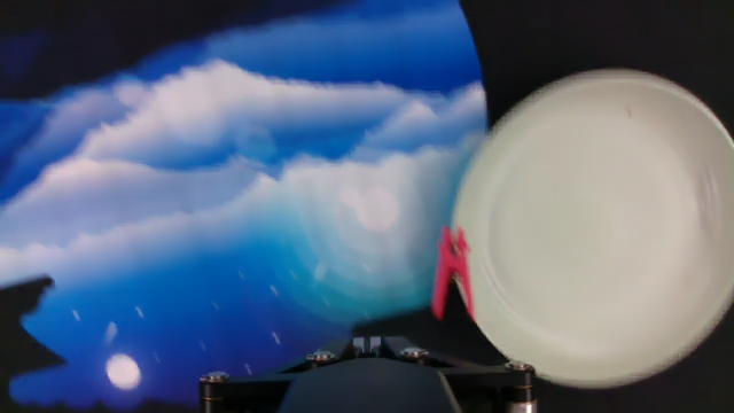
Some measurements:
### what depth is pixel (x=267, y=299) at
Report lengths in cm. Leave out the unit.
36.8

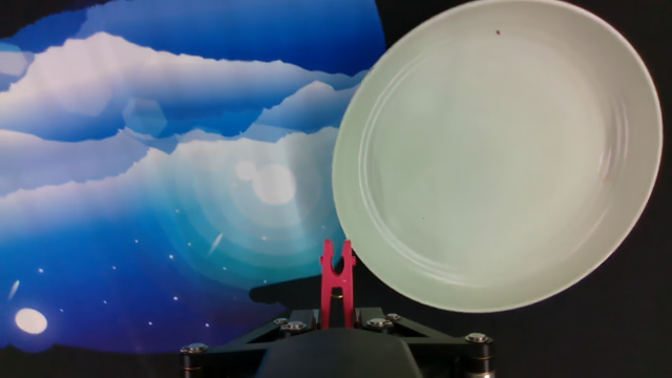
### what depth is pixel (x=360, y=100) at
Report lengths in cm. Leave out the unit.
27.2

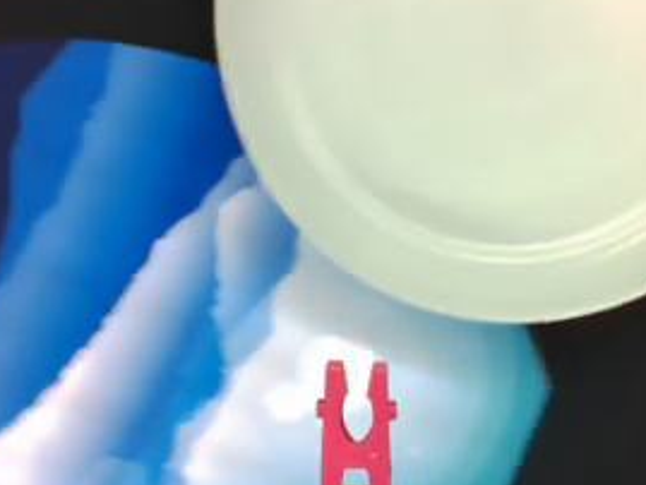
### what depth is pixel (x=315, y=373) at
Report lengths in cm. Leave out the unit.
39.3

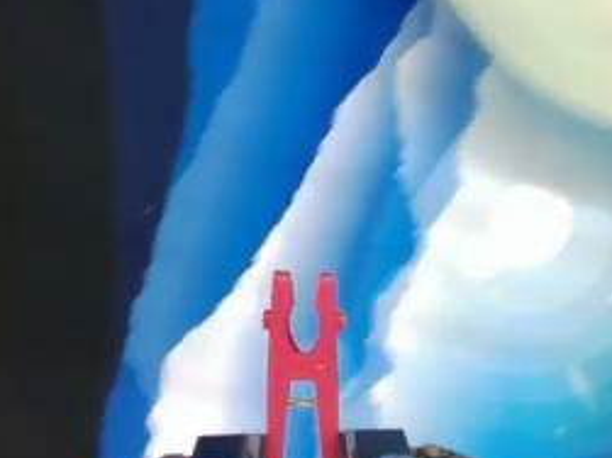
### what depth is pixel (x=552, y=373) at
Report lengths in cm. Leave out the unit.
40.1

